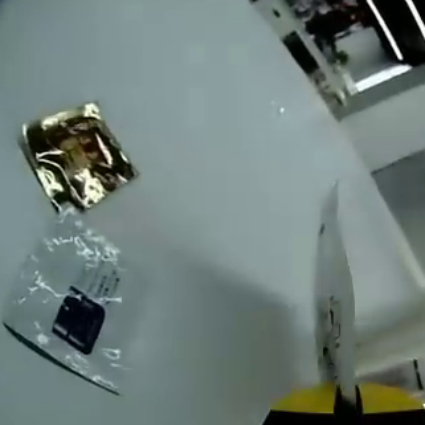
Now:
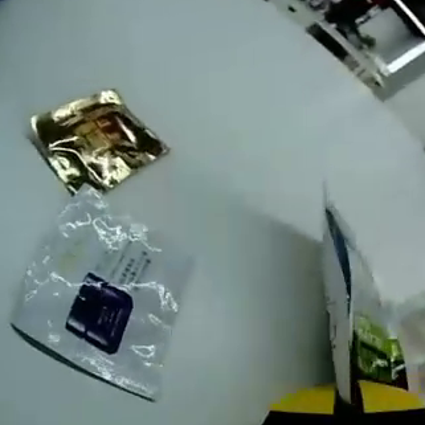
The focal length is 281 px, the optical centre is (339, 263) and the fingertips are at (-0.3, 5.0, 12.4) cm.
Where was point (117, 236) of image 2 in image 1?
[93, 255]
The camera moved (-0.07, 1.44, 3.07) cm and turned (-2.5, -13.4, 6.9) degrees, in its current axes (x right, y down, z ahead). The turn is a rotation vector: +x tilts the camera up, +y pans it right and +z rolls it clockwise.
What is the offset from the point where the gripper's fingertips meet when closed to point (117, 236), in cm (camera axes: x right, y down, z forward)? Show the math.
Same point in image 1: (93, 255)
Lens distortion: too large to triangulate
Depth ≈ 8.6 cm
Right of the camera ≈ -8.9 cm
Down from the camera ≈ -1.1 cm
Offset = (right, down, depth) - fingertips = (-8.9, -1.1, 8.6) - (-0.3, 5.0, 12.4) = (-8.6, -6.1, -3.8) cm
If I closed now, would that point be between the fingertips? no
